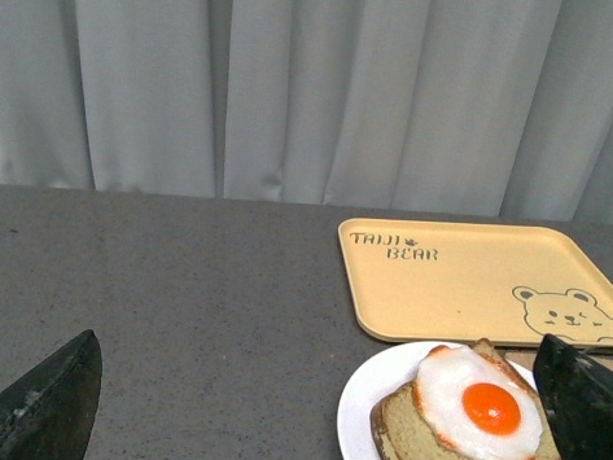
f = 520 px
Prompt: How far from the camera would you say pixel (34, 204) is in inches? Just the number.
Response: 26.8

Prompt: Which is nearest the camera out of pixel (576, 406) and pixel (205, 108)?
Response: pixel (576, 406)

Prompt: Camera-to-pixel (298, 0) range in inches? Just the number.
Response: 24.0

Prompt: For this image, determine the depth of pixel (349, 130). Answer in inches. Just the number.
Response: 27.0

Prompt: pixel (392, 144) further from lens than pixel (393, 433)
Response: yes

